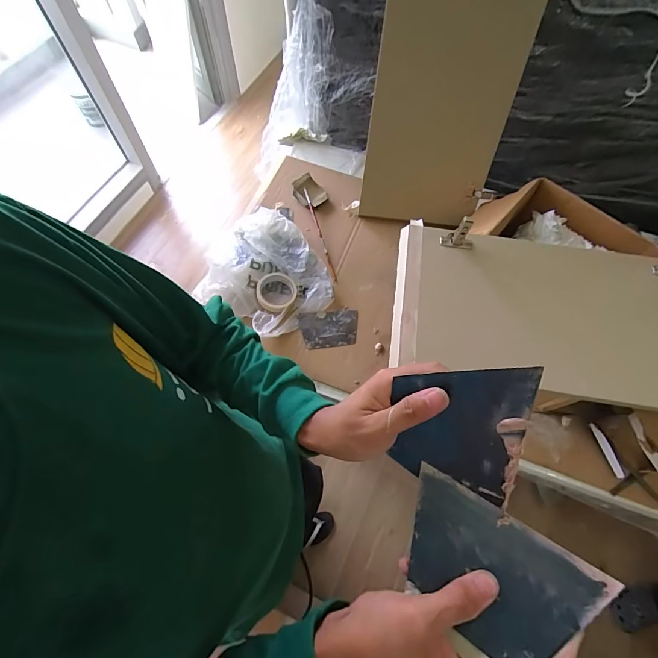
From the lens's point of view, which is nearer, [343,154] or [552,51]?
[552,51]

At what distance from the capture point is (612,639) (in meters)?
1.270

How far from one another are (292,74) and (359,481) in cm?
144.6

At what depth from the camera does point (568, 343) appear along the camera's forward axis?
774 mm

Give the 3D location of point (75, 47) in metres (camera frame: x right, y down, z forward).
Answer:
(-0.954, -1.058, 1.356)

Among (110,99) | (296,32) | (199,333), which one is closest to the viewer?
(199,333)

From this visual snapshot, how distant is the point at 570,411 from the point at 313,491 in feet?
1.865

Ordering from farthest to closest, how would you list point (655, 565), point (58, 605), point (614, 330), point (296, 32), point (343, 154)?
point (655, 565), point (343, 154), point (296, 32), point (614, 330), point (58, 605)

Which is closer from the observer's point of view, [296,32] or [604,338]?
[604,338]

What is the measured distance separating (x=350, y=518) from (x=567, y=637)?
1.338m

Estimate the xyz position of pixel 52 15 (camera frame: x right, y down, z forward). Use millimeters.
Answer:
(-959, -1086, 1253)

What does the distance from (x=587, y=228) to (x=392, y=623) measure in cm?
86.5

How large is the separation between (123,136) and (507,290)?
6.162 feet

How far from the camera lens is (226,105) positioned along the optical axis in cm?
212.7

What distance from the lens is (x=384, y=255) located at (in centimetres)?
94.0

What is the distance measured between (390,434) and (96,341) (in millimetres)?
229

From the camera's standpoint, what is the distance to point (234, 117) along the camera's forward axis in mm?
2157

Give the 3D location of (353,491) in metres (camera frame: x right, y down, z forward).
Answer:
(0.101, 0.676, 1.498)

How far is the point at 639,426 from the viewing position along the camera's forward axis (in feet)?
2.328

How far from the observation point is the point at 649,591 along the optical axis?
4.160 feet

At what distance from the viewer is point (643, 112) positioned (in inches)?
30.70

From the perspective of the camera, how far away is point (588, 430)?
0.770 m

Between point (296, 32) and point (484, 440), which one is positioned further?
point (296, 32)
